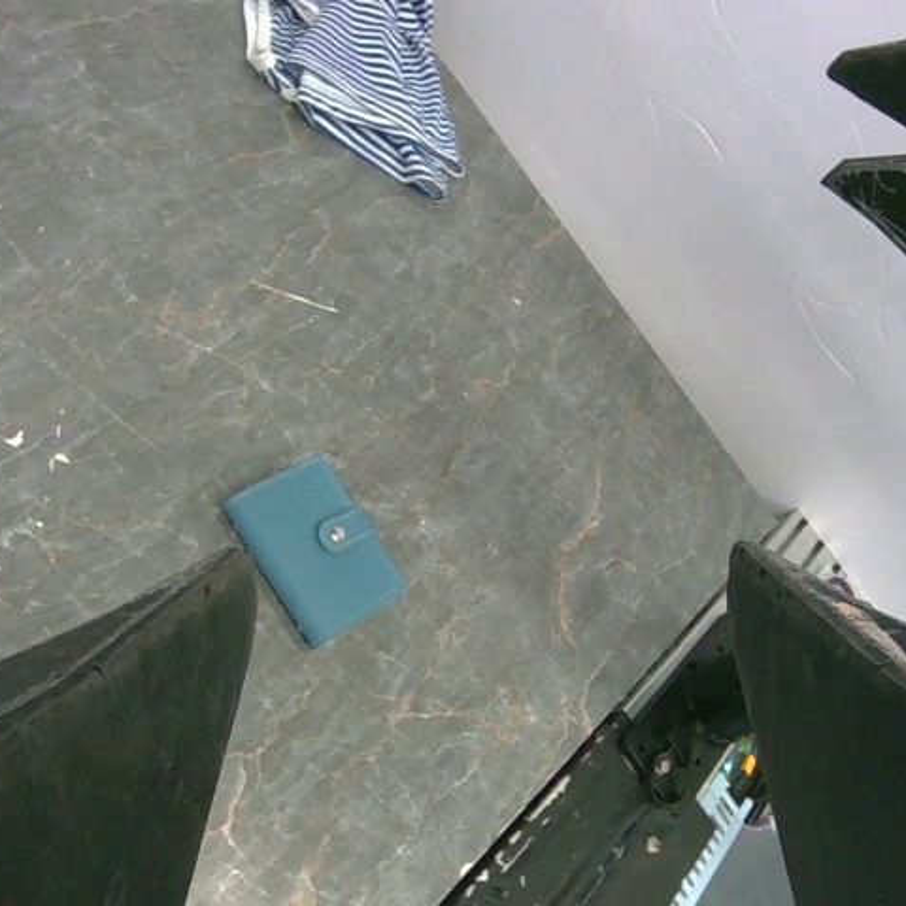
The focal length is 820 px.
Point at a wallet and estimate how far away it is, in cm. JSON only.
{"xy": [310, 536], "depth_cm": 50.4}
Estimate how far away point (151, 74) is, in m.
0.64
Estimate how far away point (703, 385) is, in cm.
89.6
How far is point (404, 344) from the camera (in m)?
0.66
